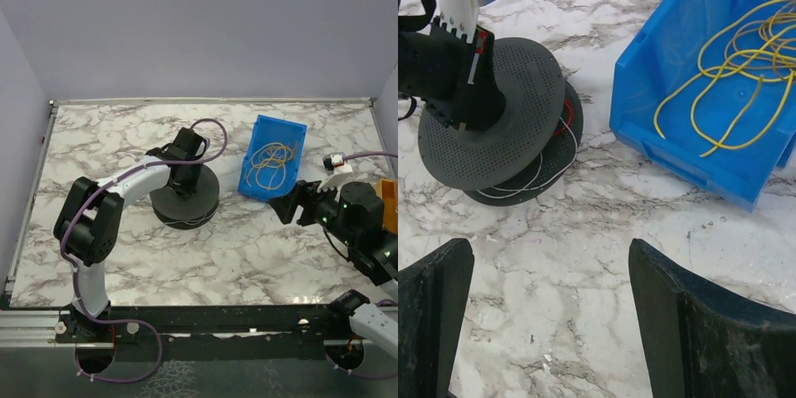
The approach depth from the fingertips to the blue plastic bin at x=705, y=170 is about 13.8 cm.
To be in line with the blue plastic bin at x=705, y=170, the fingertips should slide 13.0 cm right.
